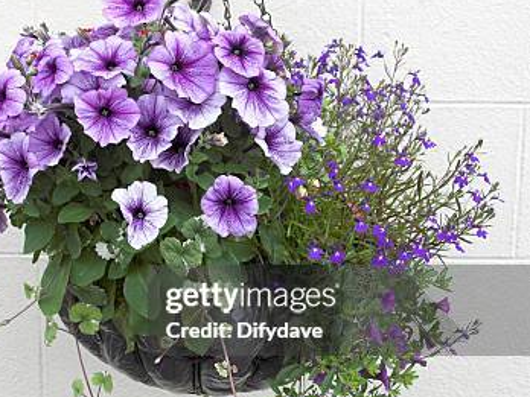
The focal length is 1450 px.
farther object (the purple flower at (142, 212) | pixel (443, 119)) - Pixel (443, 119)
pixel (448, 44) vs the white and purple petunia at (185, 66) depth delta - 0.4 metres
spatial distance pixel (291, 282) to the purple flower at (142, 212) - 0.2 metres
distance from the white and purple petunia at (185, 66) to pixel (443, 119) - 0.6 metres
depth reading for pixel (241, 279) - 1.7 metres
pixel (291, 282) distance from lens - 1.7 metres
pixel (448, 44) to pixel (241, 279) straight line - 0.6 metres
